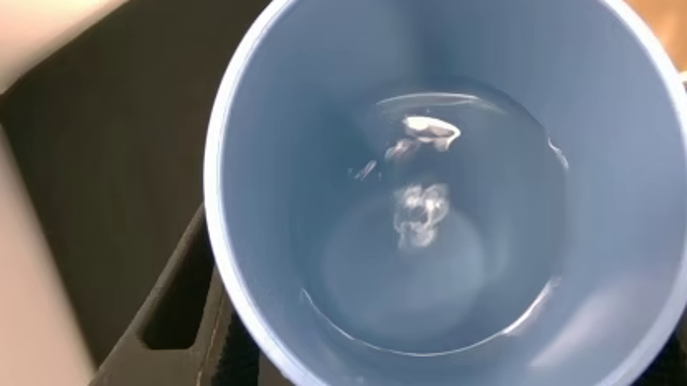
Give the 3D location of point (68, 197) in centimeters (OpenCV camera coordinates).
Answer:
(-19.4, 0.3, 39.0)

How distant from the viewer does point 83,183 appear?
1.268 ft

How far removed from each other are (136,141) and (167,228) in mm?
66

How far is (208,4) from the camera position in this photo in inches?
14.40

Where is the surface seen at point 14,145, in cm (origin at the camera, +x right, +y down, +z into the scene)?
(-24.3, -3.4, 41.2)

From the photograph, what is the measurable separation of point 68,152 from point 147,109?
72mm

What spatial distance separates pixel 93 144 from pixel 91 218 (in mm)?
52

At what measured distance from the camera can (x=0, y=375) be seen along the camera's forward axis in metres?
0.322

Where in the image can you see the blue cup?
(458, 180)

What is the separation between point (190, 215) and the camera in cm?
35.4

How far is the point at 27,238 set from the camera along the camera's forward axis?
0.384m

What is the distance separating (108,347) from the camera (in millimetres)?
365

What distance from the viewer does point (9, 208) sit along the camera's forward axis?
0.387m

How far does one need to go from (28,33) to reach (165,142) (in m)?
0.130

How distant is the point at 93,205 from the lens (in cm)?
38.2
